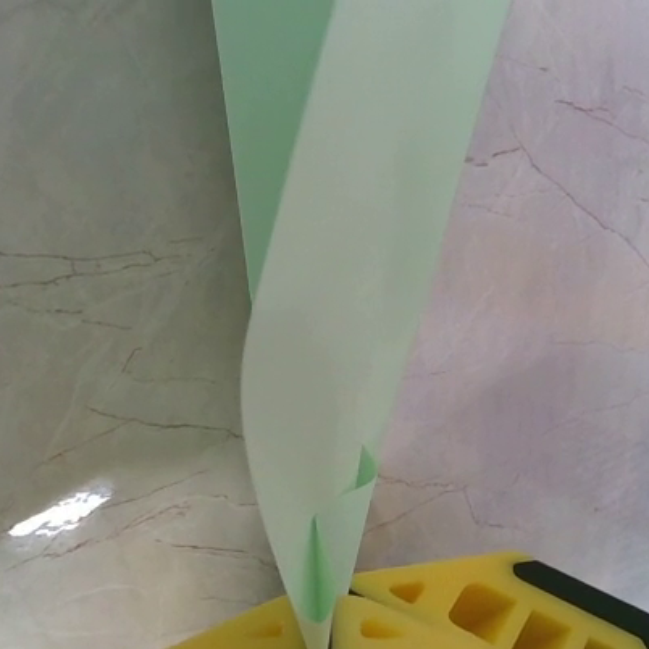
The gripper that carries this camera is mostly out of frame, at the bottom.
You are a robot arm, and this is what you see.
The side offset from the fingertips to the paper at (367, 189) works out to 0.9 cm right.
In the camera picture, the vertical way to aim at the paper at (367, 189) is up.
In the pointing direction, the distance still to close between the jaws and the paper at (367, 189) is 5.6 cm.
